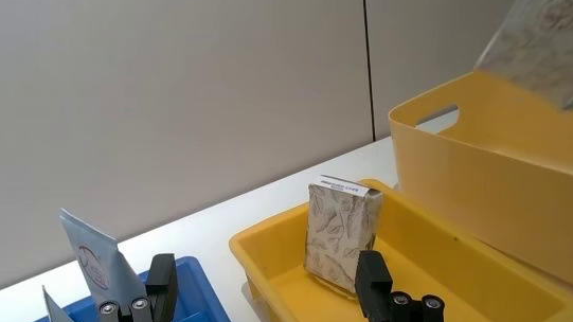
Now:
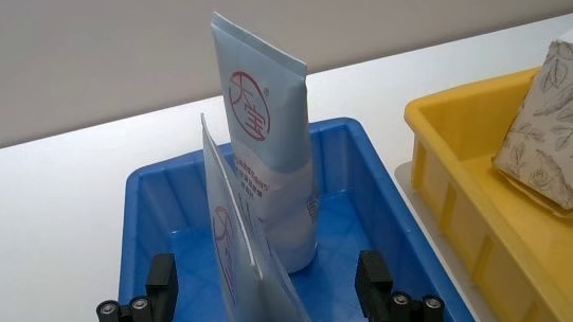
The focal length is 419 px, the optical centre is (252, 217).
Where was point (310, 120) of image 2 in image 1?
[176, 257]
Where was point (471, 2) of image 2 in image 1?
[285, 151]
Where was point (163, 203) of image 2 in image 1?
out of view
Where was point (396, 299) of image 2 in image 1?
on the gripper
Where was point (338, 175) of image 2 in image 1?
[193, 300]
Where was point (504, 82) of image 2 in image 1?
[295, 211]
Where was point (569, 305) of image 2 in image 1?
out of view
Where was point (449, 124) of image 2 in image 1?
[266, 247]
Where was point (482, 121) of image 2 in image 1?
[290, 240]
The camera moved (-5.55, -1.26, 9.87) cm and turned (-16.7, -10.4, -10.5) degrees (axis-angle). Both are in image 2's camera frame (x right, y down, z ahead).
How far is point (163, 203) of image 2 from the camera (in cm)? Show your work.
In image 1: out of view, so can't triangulate
Estimated depth ≈ 33.7 cm
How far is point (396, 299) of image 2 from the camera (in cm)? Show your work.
In image 1: it moves with the camera, so can't triangulate
Estimated depth ≈ 15.4 cm
